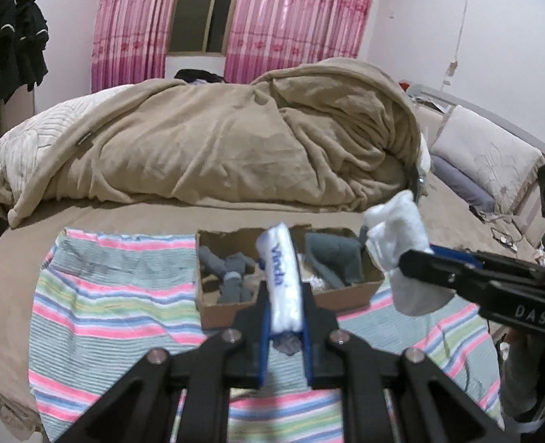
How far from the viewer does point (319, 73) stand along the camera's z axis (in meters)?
0.521

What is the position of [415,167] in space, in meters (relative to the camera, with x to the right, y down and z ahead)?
(0.422, -0.165, 0.622)

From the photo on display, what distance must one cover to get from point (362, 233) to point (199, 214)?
339mm

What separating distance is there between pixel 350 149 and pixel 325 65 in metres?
0.227

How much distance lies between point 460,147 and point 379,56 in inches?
72.09

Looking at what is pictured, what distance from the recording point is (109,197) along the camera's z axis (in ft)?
1.508

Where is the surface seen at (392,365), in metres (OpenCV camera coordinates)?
(0.038, 0.046, 0.061)

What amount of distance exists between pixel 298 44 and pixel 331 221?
8.530 feet

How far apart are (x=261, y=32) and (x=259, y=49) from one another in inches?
8.42

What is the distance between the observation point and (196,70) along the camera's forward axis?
45.68 inches

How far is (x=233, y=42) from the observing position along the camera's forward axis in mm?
2098

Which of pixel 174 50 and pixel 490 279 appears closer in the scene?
pixel 490 279

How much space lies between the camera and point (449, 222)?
0.721 metres

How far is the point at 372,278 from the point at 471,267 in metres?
0.249

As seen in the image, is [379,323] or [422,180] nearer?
[379,323]

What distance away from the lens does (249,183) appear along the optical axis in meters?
0.534

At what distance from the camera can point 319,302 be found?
293 millimetres

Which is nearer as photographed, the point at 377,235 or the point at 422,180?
the point at 377,235

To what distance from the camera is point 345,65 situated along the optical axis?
1.594 ft

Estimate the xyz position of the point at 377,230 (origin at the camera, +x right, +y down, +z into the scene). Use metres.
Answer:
(0.074, 0.006, 0.162)

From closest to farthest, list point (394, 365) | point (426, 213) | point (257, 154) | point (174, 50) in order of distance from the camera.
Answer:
point (394, 365) → point (257, 154) → point (426, 213) → point (174, 50)

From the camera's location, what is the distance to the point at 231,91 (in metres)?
0.673

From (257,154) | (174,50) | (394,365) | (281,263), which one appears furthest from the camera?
(174,50)
